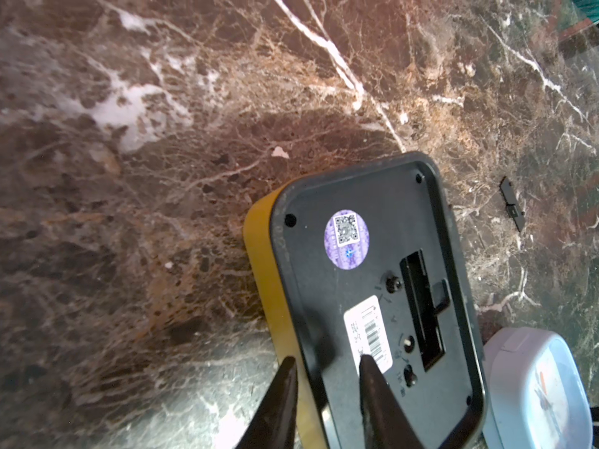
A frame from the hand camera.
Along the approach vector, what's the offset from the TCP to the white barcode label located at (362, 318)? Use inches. about 0.7 in
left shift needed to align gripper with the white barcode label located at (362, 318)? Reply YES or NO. NO
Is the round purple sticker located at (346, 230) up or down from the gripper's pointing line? up
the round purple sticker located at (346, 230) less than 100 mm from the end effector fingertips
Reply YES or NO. YES
